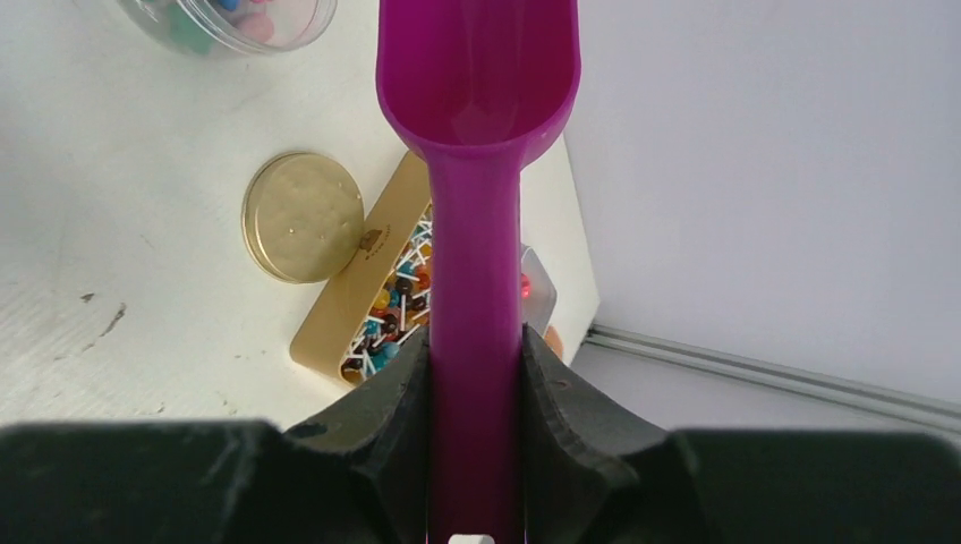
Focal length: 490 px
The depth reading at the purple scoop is fifteen centimetres.
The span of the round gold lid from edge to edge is eight centimetres.
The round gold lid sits thirty-one centimetres from the camera.
